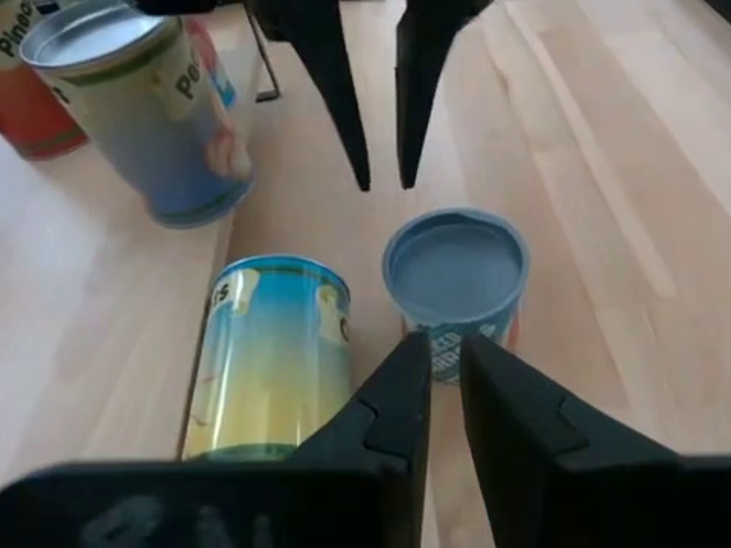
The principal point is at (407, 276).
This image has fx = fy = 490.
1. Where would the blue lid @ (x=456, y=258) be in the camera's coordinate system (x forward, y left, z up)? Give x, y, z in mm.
[228, -22, 7]
